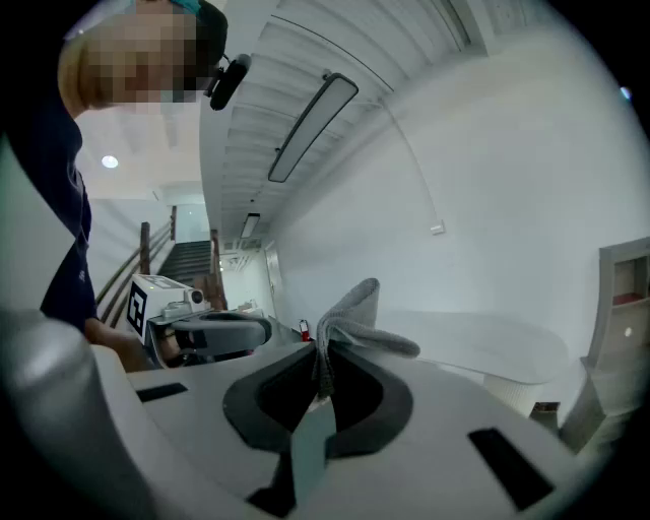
* **camera range to the surface at (247, 148):** 131.6 cm
* **camera range to the surface at (338, 325):** 10.9 cm
* **camera range to the surface at (305, 248):** 230.9 cm
* **camera range to the surface at (271, 131):** 119.2 cm
